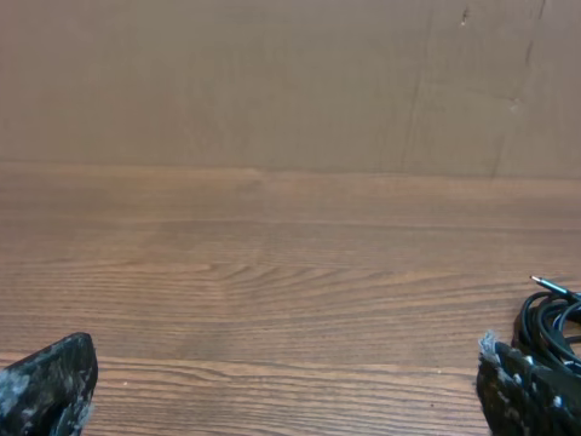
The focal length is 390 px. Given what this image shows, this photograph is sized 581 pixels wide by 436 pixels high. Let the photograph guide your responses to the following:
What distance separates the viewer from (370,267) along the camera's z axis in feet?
1.34

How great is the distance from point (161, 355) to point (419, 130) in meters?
0.48

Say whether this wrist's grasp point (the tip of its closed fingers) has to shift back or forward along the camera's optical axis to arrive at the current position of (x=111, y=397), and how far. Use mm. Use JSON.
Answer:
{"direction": "forward", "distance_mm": 177}

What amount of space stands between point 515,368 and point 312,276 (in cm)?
31.5

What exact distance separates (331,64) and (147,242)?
344 millimetres

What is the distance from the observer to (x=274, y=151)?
616 mm

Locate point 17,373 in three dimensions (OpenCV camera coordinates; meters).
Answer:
(-0.049, 0.028, 0.070)

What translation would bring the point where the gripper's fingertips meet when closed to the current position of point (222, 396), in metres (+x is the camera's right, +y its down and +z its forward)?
(-0.048, 0.092, 0.180)

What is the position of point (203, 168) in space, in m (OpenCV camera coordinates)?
(-0.136, -0.077, 0.619)

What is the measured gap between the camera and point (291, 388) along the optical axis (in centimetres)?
28.2

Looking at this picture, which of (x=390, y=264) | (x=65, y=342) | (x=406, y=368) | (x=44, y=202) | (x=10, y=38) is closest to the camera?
(x=65, y=342)

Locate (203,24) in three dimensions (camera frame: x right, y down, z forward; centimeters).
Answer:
(-11.7, -26.2, 53.2)

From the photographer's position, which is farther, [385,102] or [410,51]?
[385,102]

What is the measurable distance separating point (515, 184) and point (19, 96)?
76.0 centimetres

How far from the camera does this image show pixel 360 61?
0.55 metres

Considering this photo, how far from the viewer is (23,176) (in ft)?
1.92

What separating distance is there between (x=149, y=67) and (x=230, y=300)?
0.38m

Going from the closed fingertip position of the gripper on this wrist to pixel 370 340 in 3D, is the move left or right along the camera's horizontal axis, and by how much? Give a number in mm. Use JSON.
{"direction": "right", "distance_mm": 67}

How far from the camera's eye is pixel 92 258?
16.20 inches

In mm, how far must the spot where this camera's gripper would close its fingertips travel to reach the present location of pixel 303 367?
218

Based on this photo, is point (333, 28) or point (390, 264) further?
point (333, 28)

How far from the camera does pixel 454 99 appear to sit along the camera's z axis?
1.866 ft

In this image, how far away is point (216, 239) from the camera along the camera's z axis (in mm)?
448

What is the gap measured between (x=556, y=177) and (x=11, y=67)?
845 mm

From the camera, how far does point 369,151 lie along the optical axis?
2.006 feet

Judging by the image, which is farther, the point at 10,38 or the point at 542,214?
the point at 10,38

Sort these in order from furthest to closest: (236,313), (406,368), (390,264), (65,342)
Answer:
(390,264)
(236,313)
(406,368)
(65,342)
